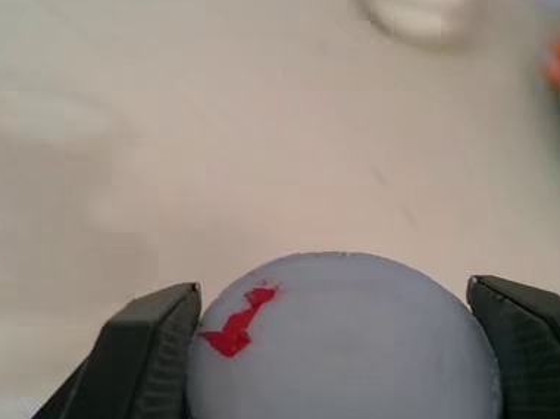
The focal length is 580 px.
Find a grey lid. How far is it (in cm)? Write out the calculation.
Position in the image: (340, 393)
Edge pixels: (187, 396), (501, 396)
Span in pixels = 501 - 187 = 314 px
Real span ≈ 4.6 cm
Distance = focal length * real span / span in pixels = 580 * 4.6 / 314 = 8.5 cm
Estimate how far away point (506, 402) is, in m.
0.09
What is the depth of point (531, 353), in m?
0.08
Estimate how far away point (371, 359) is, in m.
0.09
